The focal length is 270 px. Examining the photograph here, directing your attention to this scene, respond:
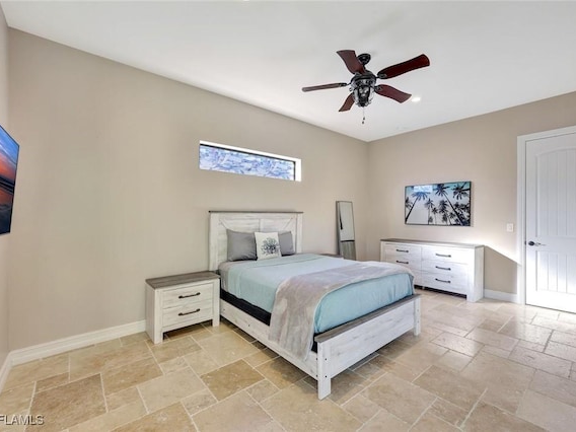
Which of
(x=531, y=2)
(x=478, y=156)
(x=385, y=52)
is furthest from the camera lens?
(x=478, y=156)

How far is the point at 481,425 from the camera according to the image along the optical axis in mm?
1629

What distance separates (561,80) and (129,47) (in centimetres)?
488

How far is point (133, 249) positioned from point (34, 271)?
0.79m

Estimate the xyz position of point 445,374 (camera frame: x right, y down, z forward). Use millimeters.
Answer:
(1311, 1315, 2157)

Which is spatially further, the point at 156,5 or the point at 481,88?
the point at 481,88

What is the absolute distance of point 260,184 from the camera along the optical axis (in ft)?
13.5

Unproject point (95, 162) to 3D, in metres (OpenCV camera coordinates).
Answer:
(-1.97, -0.55, 2.81)

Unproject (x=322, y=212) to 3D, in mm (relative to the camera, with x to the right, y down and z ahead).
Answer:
(675, -70, 5036)

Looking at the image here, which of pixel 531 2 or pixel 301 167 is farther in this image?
pixel 301 167

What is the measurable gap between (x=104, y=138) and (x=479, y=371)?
418cm

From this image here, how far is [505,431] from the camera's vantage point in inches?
62.1

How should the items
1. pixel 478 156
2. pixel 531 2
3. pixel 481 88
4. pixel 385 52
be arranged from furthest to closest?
pixel 478 156 > pixel 481 88 > pixel 385 52 > pixel 531 2

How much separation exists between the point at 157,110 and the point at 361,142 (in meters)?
4.09

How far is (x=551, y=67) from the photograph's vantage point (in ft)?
9.22

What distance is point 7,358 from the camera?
2.35 m

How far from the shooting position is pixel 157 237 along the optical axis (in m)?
3.18

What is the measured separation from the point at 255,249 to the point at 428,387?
239 centimetres

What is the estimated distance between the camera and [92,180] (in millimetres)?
2798

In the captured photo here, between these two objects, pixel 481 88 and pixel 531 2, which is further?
pixel 481 88

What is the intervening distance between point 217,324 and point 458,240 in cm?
410

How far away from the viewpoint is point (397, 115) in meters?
4.27

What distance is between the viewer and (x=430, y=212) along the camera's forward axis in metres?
4.80
